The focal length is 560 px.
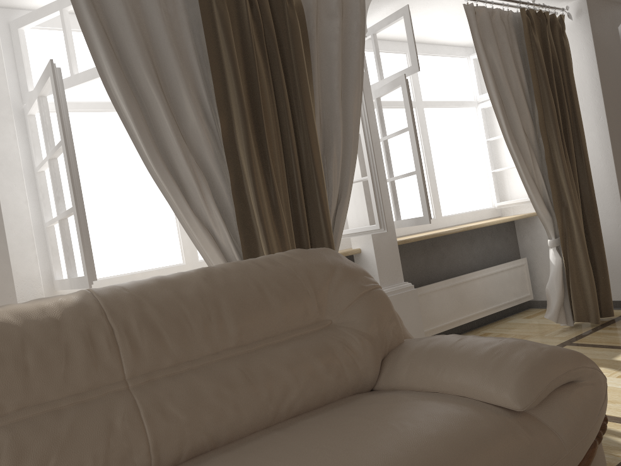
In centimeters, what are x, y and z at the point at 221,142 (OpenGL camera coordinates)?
(-39, 40, -246)

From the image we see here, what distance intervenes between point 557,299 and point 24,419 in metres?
3.43

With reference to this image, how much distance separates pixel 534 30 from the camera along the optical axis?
12.4ft

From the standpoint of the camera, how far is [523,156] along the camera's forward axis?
147 inches

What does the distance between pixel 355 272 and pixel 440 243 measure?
8.25 ft

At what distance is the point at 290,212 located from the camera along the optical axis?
2.59 metres

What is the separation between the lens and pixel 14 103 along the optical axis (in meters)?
2.75

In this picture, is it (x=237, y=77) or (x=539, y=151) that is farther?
(x=539, y=151)

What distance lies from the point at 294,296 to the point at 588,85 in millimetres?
3450

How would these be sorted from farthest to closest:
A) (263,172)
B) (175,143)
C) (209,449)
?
(263,172)
(175,143)
(209,449)

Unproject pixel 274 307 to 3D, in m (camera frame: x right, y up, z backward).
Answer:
(-0.11, -0.22, -1.64)

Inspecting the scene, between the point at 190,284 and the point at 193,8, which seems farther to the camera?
the point at 193,8

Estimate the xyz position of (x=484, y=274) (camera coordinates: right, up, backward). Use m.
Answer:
(1.34, -0.32, -4.31)

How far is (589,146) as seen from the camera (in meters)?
4.17

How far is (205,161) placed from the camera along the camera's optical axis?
94.8 inches

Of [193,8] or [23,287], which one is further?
[23,287]

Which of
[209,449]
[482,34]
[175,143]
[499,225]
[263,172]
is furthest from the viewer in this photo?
[499,225]

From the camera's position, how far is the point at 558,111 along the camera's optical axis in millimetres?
3819

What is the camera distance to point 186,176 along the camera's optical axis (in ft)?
7.63

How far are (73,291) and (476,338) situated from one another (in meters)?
2.06

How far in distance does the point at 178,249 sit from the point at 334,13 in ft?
5.05

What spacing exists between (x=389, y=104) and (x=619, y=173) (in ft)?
5.72

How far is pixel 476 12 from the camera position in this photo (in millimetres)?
3592
